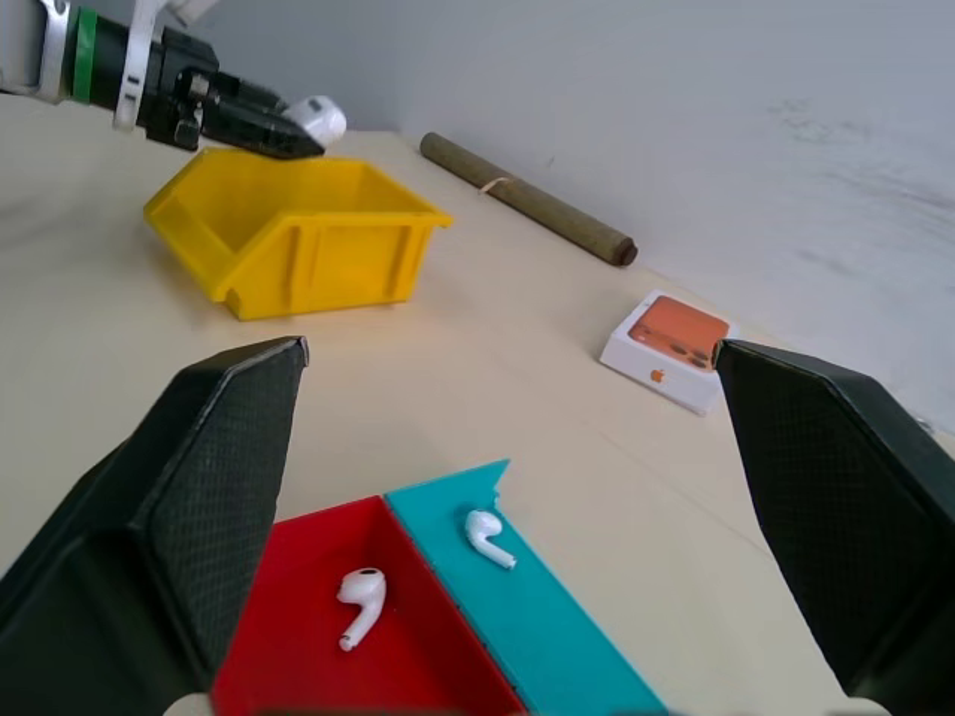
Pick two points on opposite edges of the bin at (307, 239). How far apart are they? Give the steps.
Physical size ≈ 19.2 cm
Edge pixels: (154, 227), (426, 249)
Apparent size = √((426 - 154)² + (249 - 227)²) = 273 px
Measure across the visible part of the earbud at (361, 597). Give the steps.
Physical size ≈ 2.8 cm
Edge pixels: (361, 569), (361, 639)
Apparent size = 639 - 569 = 70 px
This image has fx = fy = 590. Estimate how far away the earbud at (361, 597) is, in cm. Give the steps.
Depth = focal length × physical size / apparent size = 590 × 2.8 / 70 = 23.6 cm
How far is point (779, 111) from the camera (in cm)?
69.7
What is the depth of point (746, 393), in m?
0.090
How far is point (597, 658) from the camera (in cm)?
23.9
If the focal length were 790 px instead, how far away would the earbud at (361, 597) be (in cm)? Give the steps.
Depth = focal length × physical size / apparent size = 790 × 2.8 / 70 = 31.6 cm
